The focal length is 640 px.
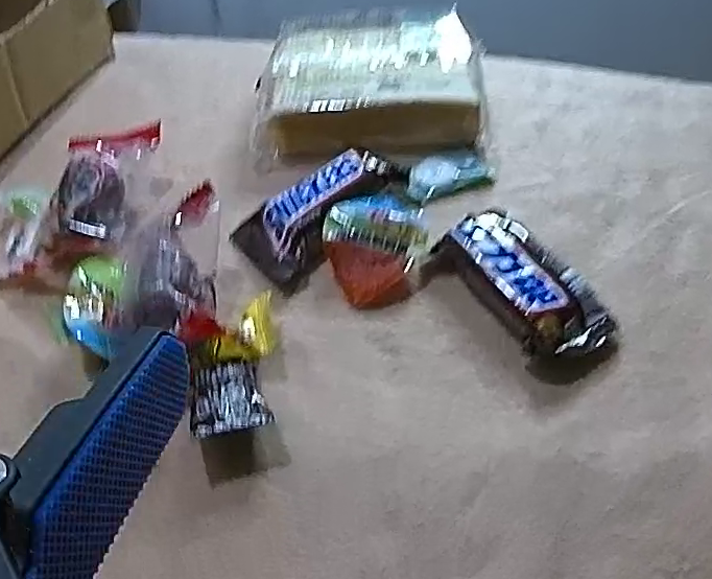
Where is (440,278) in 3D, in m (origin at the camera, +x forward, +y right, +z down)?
(0.258, 0.034, -0.004)

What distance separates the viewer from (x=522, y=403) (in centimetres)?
21.6

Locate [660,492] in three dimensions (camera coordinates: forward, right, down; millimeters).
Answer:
(186, 95, 71)

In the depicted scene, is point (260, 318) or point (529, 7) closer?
point (260, 318)

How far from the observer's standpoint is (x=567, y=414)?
0.694 ft

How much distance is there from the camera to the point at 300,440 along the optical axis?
213 millimetres

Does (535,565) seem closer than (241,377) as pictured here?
Yes

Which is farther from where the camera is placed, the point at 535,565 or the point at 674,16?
the point at 674,16

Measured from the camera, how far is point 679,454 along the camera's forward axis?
194 millimetres

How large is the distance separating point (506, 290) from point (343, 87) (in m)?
0.137

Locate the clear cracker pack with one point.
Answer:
(377, 91)

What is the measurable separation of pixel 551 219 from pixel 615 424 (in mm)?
105

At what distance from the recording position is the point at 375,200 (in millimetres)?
276

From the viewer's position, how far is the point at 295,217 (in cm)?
26.2

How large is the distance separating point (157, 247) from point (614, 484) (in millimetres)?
182

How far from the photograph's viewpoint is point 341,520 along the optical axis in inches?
7.60

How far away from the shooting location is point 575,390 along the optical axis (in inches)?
8.56

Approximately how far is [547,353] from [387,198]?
9.6 centimetres
